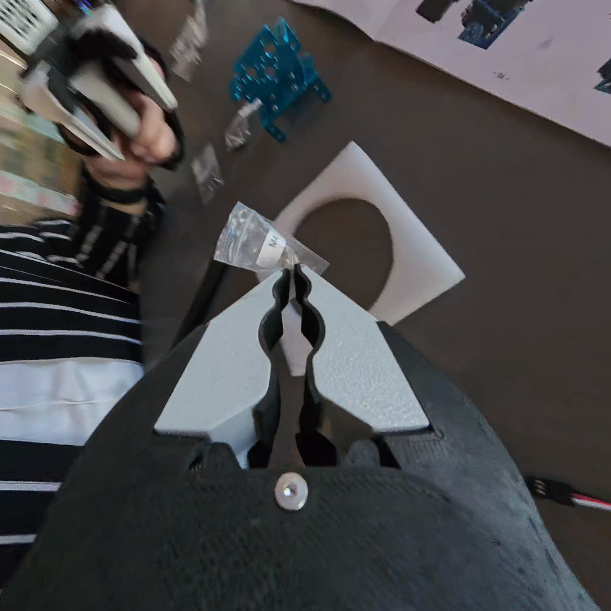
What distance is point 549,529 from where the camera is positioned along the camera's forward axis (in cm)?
11.8

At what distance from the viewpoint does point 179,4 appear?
1.517 feet

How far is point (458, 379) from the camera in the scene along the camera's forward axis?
14.4 centimetres

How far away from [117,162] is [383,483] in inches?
13.13

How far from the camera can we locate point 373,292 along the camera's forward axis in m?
0.177

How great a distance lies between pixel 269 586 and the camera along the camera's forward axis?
0.042 meters

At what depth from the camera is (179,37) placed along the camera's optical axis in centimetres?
44.3

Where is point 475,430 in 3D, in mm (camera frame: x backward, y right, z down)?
(-66, 38, 28)

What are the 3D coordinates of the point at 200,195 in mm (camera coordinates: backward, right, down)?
(-325, -125, -133)

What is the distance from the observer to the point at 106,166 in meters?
0.264

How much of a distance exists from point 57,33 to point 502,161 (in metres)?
0.333

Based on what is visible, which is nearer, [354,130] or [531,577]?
[531,577]

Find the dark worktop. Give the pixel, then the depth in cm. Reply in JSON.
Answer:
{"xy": [506, 194], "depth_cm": 14.2}

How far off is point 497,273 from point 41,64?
0.329 m

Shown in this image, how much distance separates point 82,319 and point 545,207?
0.416m

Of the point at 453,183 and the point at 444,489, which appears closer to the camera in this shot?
the point at 444,489

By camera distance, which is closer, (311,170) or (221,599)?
(221,599)

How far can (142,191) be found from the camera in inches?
13.52
